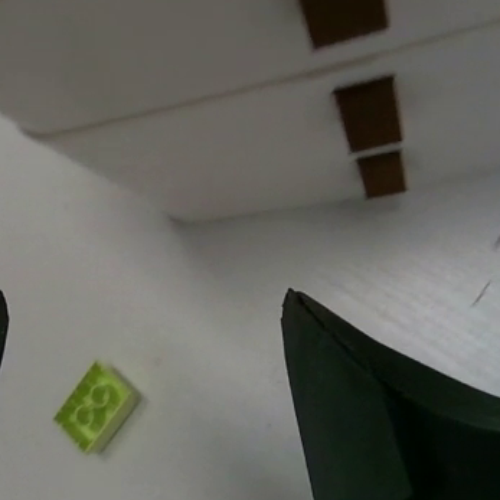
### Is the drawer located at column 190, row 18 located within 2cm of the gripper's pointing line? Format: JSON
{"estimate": false}

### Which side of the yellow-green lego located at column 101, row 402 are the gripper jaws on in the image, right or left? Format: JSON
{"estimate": "right"}

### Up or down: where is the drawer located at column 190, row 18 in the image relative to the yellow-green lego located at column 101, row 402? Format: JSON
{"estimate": "up"}

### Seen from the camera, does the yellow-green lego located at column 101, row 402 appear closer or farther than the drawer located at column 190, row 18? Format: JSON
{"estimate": "farther"}

